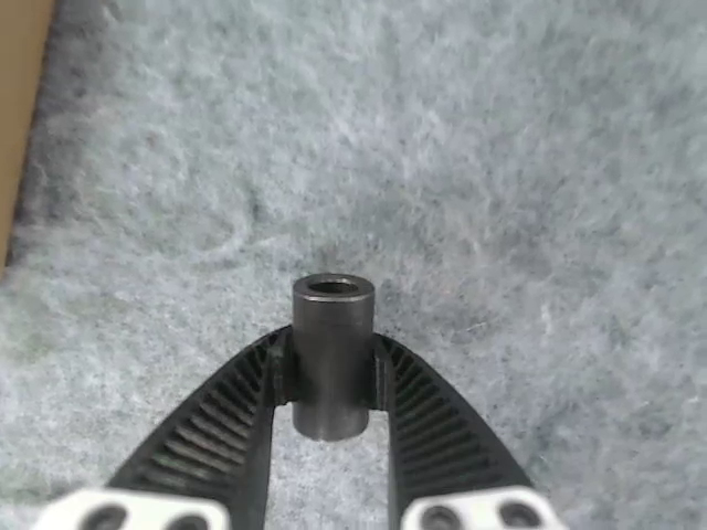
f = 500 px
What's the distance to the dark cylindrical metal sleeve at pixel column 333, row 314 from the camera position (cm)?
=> 10.9 centimetres
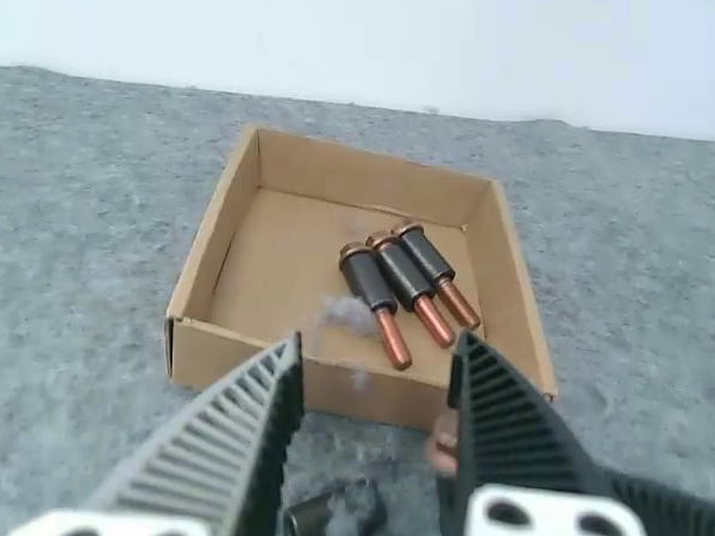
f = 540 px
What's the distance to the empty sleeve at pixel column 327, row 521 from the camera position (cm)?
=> 17.4 centimetres
